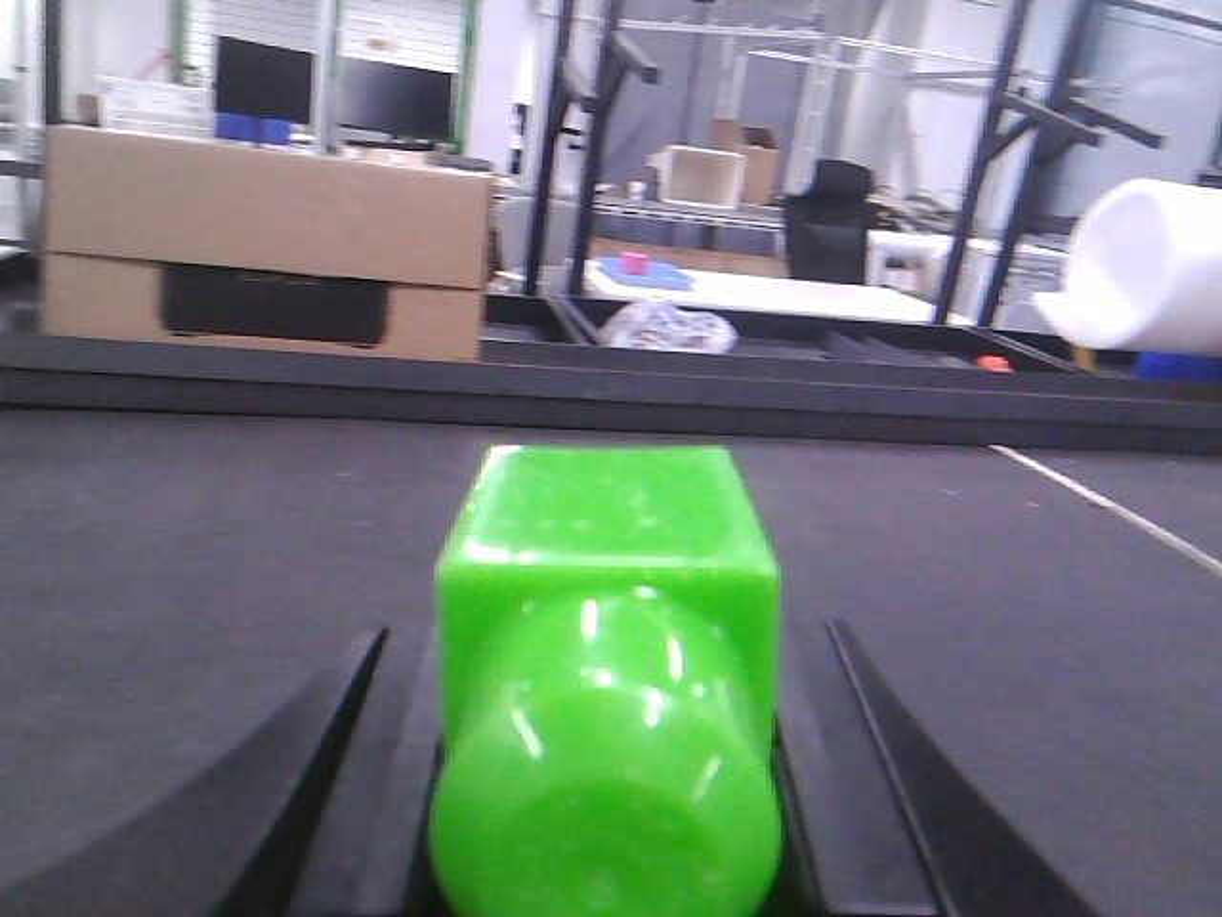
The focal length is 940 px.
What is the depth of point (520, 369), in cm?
107.4
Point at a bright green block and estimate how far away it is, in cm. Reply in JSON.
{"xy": [606, 575], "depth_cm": 9.5}
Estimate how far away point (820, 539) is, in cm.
91.6
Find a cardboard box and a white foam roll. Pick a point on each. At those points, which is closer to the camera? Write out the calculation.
Cardboard box: at (266, 239), depth ~ 99.4 cm
White foam roll: at (1144, 258), depth ~ 175.8 cm
Depths: 99.4 < 175.8
Answer: cardboard box
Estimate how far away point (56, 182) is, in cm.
93.0
